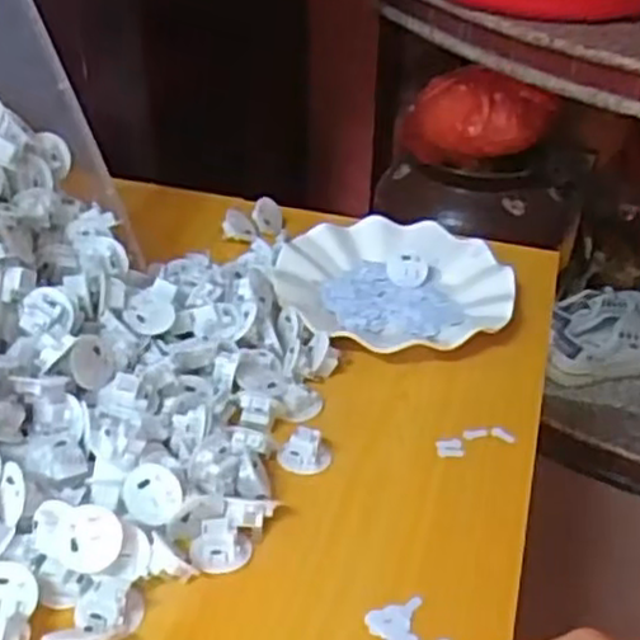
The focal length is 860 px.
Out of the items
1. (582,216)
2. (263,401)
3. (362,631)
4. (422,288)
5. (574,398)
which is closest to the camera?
(362,631)

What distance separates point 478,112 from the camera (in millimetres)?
1231

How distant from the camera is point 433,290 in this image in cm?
68.5

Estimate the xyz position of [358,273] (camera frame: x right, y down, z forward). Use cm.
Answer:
(3.3, -3.7, 70.1)

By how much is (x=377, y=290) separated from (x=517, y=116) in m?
0.62

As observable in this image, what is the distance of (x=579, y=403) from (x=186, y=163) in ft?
2.63

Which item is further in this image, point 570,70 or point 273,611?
point 570,70

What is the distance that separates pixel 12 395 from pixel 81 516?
0.09 m

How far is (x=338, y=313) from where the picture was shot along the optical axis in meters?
0.65

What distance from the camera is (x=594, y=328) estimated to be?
1.31 metres

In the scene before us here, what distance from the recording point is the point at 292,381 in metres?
0.57

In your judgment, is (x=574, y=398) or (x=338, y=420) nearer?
(x=338, y=420)

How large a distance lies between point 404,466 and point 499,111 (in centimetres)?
79.9

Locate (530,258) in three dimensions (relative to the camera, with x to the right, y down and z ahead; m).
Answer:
(0.185, -0.053, 0.747)

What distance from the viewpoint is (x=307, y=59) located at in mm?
1515

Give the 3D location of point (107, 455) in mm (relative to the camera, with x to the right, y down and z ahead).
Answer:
(-116, 75, 480)

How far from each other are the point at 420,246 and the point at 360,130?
1.03 meters

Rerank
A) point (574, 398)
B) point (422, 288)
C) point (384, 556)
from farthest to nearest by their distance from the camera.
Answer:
point (574, 398) → point (422, 288) → point (384, 556)

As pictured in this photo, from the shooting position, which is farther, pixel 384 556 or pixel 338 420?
pixel 338 420

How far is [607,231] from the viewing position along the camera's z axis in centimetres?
145.1

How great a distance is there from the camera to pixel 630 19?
104.4 cm

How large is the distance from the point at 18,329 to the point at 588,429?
0.91m

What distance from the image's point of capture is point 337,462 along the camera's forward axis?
53.4 cm
